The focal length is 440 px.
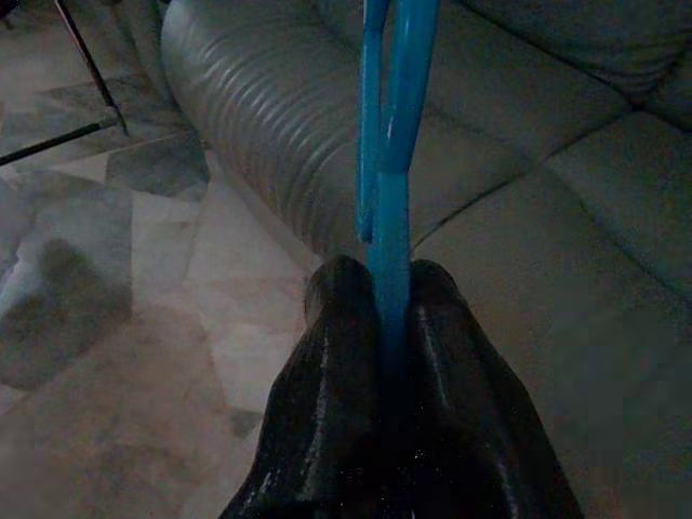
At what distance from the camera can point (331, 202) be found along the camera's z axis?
45.5 centimetres

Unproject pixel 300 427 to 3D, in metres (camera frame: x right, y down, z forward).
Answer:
(-0.006, 0.022, 0.056)

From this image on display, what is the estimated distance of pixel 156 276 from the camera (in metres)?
0.827

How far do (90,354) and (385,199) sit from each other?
810mm

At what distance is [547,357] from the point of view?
0.357 meters

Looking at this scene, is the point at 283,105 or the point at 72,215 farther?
the point at 72,215

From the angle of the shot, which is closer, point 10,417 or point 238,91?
point 238,91

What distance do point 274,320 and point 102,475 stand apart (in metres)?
0.341

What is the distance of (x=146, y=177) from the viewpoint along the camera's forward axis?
948 millimetres

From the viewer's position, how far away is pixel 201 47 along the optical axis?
1.867ft

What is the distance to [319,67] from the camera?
510mm

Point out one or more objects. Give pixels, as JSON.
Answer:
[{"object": "blue hanger", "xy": [394, 107]}]

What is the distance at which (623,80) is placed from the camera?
0.621 m

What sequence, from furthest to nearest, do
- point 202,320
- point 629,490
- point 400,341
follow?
point 202,320 → point 629,490 → point 400,341

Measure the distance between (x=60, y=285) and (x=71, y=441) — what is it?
0.296 meters

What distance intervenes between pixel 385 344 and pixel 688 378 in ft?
1.269

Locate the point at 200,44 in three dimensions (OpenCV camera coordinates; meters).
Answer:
(-0.193, -0.279, 0.571)

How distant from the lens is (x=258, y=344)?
0.766 m
